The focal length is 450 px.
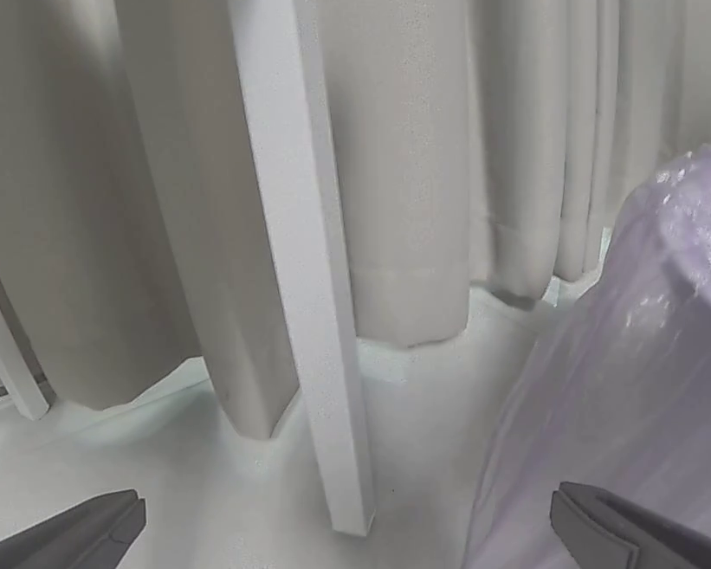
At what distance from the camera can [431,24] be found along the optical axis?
31.5 cm

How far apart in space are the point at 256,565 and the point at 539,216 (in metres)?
0.42

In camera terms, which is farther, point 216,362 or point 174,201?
point 216,362

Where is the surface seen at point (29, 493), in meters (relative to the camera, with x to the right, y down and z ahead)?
(-0.299, 0.196, 0.332)

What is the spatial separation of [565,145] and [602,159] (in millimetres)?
75

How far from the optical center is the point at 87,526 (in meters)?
0.07

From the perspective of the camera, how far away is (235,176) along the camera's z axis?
0.959ft

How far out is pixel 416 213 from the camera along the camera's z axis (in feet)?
1.28

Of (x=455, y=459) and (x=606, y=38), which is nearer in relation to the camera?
(x=455, y=459)

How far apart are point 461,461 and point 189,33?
1.194 feet

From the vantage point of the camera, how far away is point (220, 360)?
330 mm

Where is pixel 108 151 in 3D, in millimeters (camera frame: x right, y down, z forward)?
(-202, -109, 329)

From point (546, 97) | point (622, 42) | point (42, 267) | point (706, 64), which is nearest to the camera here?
point (42, 267)

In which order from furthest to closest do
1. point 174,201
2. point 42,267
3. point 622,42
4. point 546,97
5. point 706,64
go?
point 706,64 > point 622,42 > point 546,97 > point 42,267 > point 174,201

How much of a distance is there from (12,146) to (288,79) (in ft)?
0.89

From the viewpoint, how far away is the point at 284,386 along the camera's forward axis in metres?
0.38

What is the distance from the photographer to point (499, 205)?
1.576ft

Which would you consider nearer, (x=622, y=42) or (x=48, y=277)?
(x=48, y=277)

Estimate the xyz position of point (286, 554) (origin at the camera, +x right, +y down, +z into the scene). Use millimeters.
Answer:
(-48, 193, 289)

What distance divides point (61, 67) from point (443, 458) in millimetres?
430

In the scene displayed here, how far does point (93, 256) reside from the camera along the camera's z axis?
1.121 feet

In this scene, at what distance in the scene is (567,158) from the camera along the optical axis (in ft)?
1.45

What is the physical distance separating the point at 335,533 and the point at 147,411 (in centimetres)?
24.0
